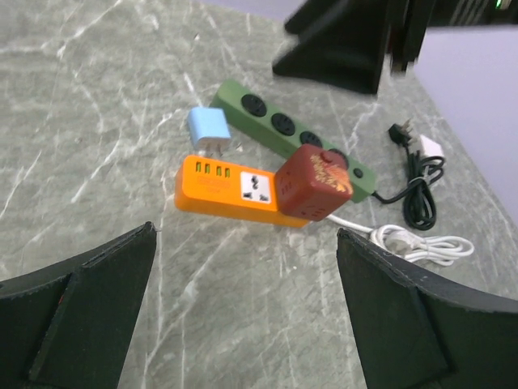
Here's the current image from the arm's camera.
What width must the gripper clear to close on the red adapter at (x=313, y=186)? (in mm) 85
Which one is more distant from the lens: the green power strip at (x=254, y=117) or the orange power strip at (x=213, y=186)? green power strip
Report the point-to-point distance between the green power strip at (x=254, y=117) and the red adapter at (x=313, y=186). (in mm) 148
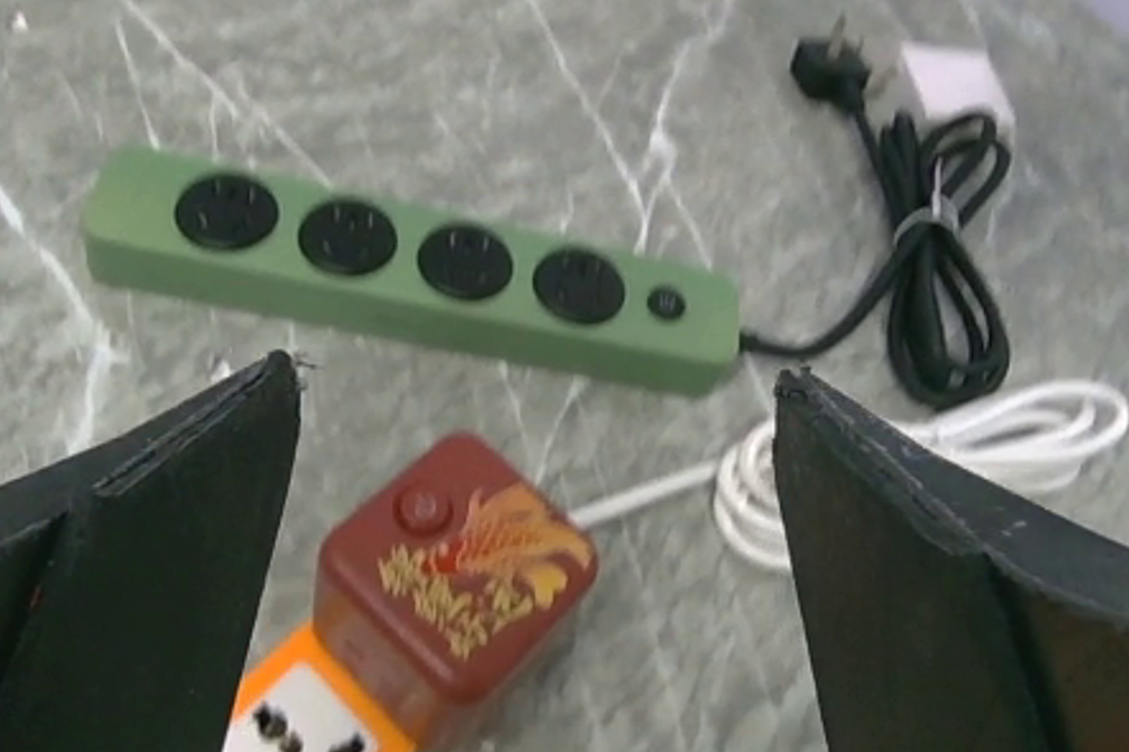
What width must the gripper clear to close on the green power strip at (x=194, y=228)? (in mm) 52
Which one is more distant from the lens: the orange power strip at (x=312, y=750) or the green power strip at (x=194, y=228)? green power strip
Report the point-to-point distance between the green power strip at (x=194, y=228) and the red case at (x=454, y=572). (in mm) 178
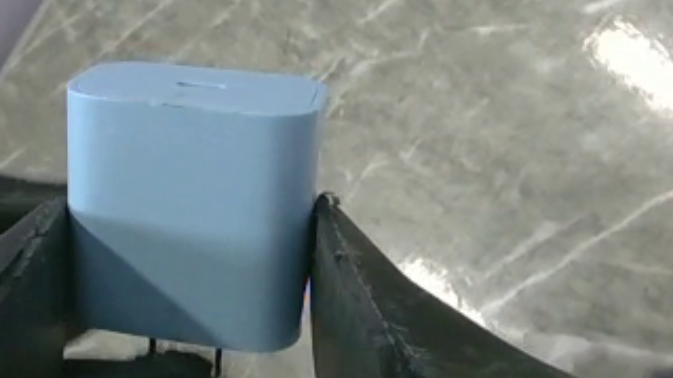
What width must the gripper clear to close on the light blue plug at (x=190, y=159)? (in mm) 39
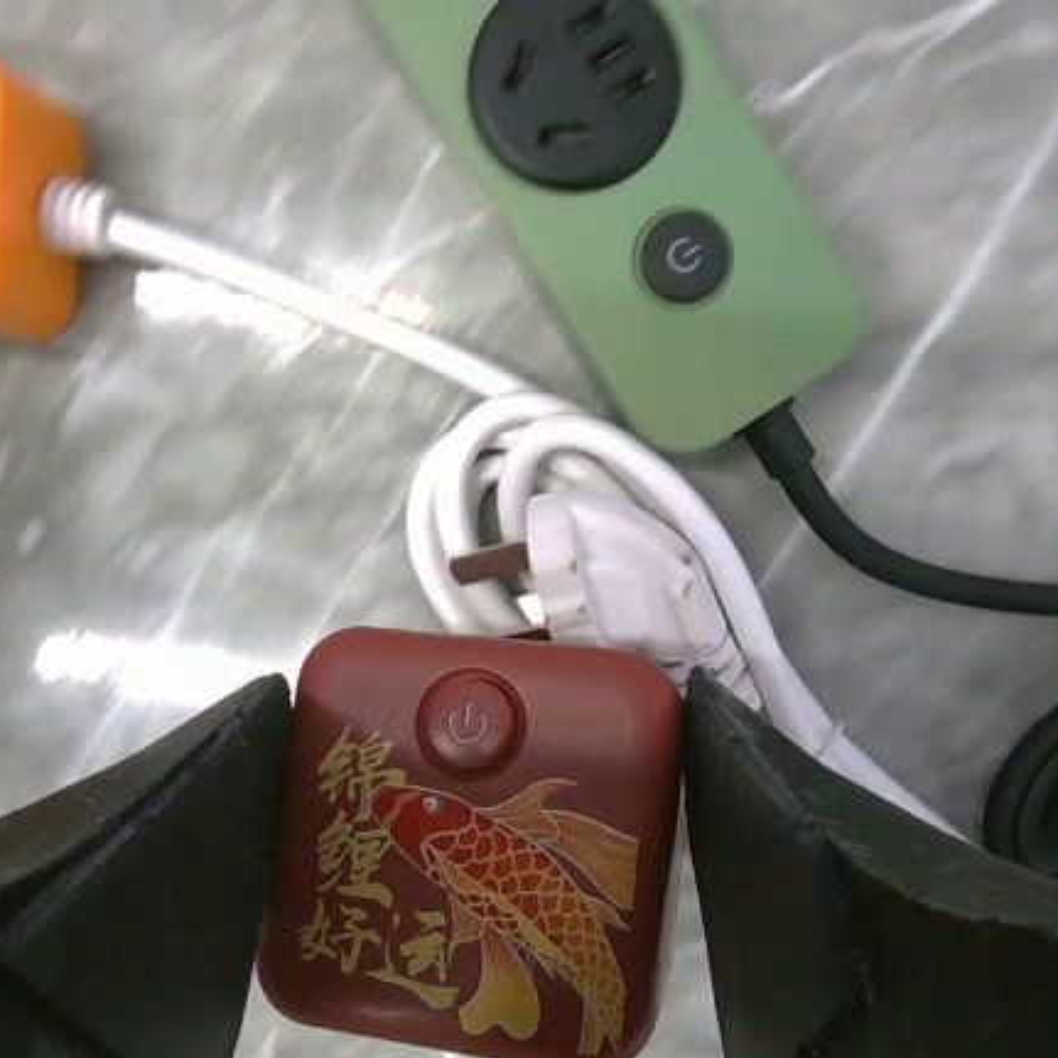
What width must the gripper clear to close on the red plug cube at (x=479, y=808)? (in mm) 53
